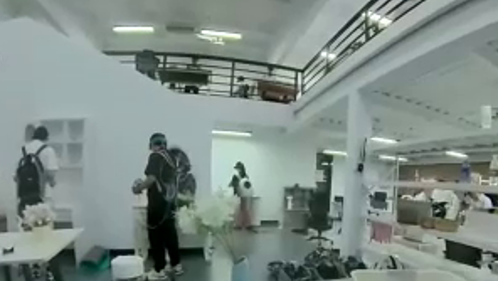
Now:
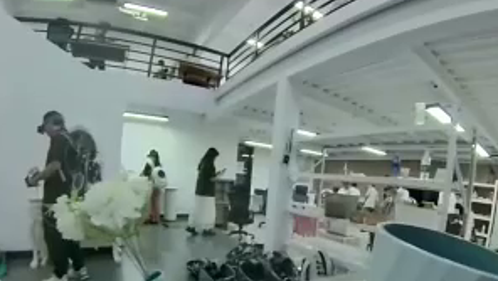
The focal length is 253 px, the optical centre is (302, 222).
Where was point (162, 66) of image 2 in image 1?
[242, 86]
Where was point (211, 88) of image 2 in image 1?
[288, 103]
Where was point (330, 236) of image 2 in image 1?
[406, 242]
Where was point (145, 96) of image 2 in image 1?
[229, 114]
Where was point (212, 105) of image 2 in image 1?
[291, 118]
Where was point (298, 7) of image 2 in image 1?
[364, 17]
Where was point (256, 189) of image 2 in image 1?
[336, 196]
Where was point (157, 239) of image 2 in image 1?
[244, 243]
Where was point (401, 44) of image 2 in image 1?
[463, 47]
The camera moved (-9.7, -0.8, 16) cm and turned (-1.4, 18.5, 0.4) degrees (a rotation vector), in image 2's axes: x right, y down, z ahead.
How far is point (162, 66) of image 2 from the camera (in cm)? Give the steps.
In image 1: (242, 86)
Lens distortion: too large to triangulate
Depth ≈ 390.5 cm
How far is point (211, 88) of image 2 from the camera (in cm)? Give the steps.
In image 1: (288, 103)
Lens distortion: too large to triangulate
Depth ≈ 450.0 cm
